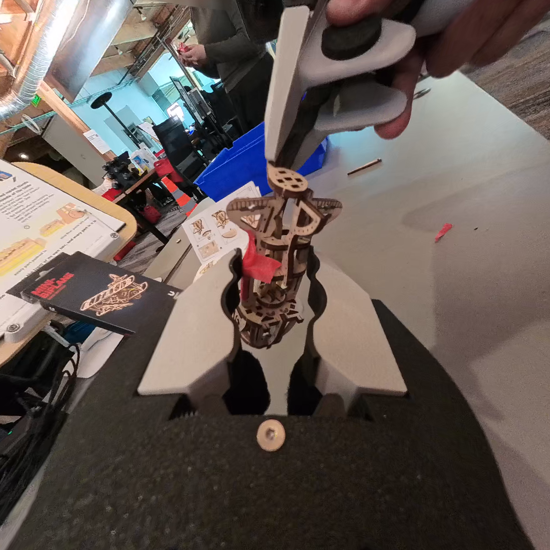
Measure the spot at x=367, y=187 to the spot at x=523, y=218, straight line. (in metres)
0.180 m
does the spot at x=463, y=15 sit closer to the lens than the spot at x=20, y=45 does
yes
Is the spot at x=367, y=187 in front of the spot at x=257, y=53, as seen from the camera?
yes
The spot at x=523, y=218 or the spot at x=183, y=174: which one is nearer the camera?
the spot at x=523, y=218
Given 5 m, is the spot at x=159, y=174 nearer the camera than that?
yes
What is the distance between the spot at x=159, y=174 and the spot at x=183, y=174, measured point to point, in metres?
0.311 m
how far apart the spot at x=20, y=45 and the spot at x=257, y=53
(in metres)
5.367 m
